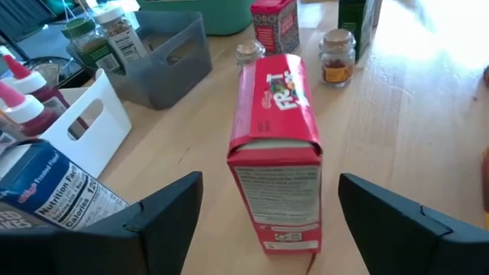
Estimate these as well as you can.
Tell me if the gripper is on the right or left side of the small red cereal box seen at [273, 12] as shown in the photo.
Left

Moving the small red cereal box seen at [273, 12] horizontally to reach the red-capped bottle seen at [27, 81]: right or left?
Left

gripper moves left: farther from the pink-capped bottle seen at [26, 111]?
No

